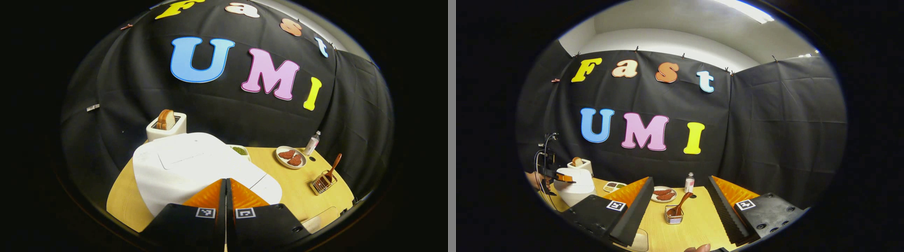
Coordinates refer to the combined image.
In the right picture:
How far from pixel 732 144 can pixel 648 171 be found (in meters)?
0.804

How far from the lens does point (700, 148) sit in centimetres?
96.0

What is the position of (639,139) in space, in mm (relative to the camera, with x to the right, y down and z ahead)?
(-316, 91, 818)

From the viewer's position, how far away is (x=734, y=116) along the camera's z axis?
1.052m

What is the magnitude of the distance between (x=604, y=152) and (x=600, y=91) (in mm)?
566

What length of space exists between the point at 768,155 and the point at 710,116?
26.13 inches

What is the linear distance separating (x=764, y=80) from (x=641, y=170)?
1.485 metres

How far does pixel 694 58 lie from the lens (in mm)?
1094

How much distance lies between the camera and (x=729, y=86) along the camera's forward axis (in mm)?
1166

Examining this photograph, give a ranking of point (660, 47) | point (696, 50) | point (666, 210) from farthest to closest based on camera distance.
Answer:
point (696, 50), point (660, 47), point (666, 210)

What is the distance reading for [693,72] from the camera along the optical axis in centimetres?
101.0

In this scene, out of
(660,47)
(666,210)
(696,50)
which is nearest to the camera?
(666,210)

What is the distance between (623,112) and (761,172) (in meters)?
1.224

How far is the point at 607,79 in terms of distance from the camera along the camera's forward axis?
70.7 cm

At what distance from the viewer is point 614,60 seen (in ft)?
2.346

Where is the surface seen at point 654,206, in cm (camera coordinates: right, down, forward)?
(-14.5, 49.7, 47.4)

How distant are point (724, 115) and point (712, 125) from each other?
0.211 m

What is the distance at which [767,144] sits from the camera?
0.692 meters

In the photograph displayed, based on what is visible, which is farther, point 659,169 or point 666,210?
point 659,169

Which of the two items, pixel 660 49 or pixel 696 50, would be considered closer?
pixel 660 49

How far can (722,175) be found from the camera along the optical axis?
37.83 inches

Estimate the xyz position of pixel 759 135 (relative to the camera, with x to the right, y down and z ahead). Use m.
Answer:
(0.669, 0.063, 0.768)

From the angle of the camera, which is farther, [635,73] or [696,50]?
[696,50]
